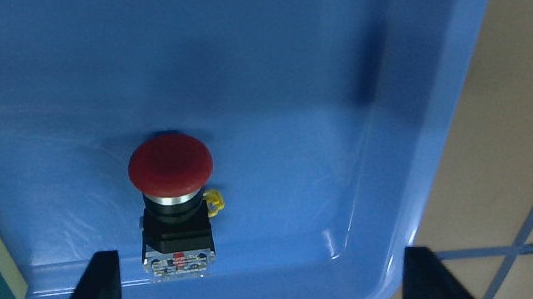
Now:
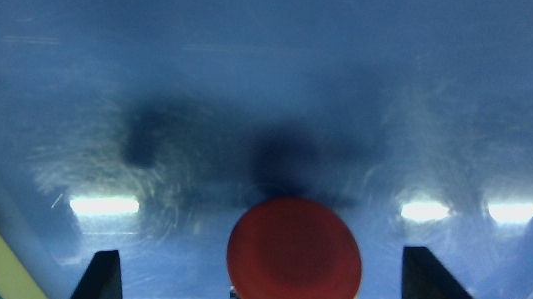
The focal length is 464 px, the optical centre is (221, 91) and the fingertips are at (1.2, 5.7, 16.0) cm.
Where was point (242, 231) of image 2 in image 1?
[138, 153]
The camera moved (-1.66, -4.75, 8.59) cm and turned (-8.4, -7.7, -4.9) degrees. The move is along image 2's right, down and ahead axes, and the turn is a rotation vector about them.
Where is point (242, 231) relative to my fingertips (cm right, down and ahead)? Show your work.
Same point in image 1: (138, 153)
Lens distortion: small
Corrected for the turn = (138, 153) rotated by (8.4, 7.7, 4.9) degrees = (200, 80)
Shift in y = 80 − 231 = -151 px
Pixels from centre = 80 − 91 = -11 px
Depth = (focal length × move down − pixels from centre × move ahead) ÷ shift = (464 × (-4.75) − (-11) × 8.59) ÷ (-151) = (-2204 − (-94.49)) ÷ (-151) = -2109.51 ÷ (-151) = 14.0 cm
Right of the camera = (x − centre x) × depth ÷ focal length = (242 − 221) × 14.0 ÷ 464 = 0.6 cm
Down from the camera = (y − centre y) × depth ÷ focal length = (231 − 91) × 14.0 ÷ 464 = 4.2 cm
From the fingertips = (right, down, depth) − fingertips = (0.6, 4.2, 14.0) − (1.2, 5.7, 16.0) = (-0.6, -1.5, -2.0) cm
Is that point where the fingertips would close? maybe
